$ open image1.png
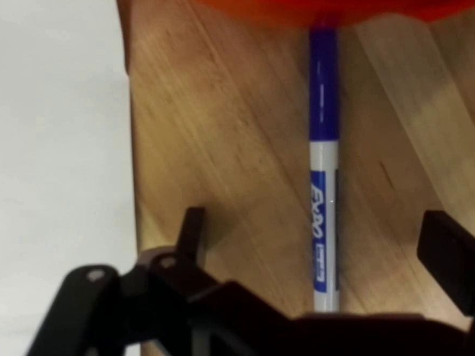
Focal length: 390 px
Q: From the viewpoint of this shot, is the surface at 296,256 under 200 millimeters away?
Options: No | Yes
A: Yes
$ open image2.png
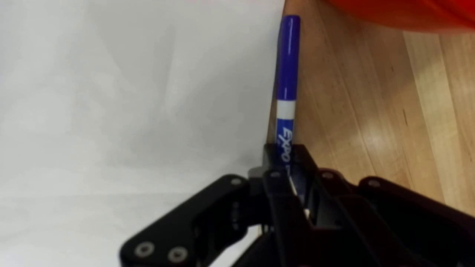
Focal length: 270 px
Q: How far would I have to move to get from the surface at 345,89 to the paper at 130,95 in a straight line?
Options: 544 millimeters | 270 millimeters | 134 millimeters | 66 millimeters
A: 134 millimeters
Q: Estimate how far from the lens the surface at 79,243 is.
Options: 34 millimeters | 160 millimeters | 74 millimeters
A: 160 millimeters
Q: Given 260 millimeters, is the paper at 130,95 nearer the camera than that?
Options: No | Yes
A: Yes
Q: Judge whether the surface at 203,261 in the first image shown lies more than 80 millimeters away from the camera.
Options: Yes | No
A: Yes
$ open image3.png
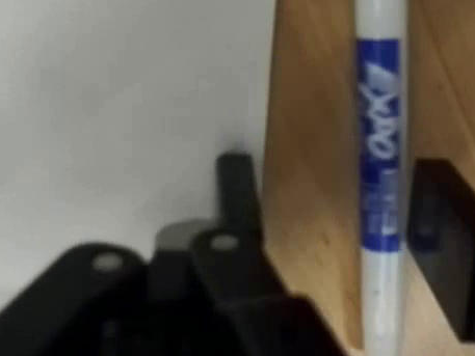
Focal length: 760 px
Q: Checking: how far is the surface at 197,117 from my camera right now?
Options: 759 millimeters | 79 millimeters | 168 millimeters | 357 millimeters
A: 168 millimeters
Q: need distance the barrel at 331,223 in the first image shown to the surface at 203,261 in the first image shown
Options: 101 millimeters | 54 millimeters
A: 54 millimeters
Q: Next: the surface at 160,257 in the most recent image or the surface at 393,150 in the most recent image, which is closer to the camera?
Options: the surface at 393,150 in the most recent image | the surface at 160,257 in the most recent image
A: the surface at 160,257 in the most recent image
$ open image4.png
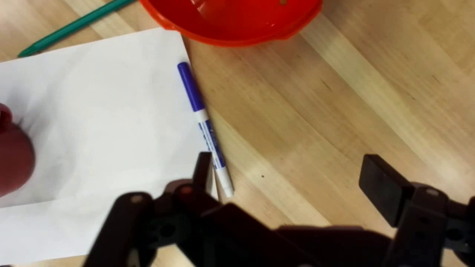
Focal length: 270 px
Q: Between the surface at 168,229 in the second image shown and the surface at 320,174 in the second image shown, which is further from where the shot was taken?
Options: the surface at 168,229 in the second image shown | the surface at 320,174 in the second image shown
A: the surface at 320,174 in the second image shown
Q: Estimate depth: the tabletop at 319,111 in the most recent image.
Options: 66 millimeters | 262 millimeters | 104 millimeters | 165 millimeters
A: 262 millimeters
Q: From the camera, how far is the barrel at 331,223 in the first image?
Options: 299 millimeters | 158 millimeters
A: 158 millimeters
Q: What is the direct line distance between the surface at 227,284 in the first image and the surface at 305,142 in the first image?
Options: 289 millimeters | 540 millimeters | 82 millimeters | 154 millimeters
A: 82 millimeters
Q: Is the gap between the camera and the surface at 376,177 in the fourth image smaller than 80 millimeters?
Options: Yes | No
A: No
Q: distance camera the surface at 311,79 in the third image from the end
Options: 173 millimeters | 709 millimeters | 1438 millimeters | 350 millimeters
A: 173 millimeters
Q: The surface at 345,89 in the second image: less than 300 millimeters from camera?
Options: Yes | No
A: Yes
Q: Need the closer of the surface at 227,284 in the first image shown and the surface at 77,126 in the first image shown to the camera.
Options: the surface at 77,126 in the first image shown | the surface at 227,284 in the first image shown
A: the surface at 227,284 in the first image shown
